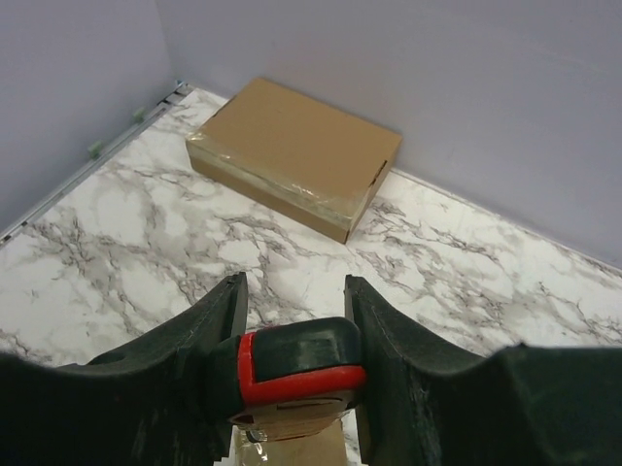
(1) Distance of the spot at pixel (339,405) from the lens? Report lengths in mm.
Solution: 109 millimeters
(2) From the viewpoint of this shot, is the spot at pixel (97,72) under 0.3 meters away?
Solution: nope
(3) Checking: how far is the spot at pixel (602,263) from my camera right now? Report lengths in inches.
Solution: 21.8 inches
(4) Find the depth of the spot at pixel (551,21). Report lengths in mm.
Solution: 387 millimeters
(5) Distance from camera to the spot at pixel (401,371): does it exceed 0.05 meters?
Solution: yep
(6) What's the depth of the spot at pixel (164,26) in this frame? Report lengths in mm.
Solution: 641 millimeters
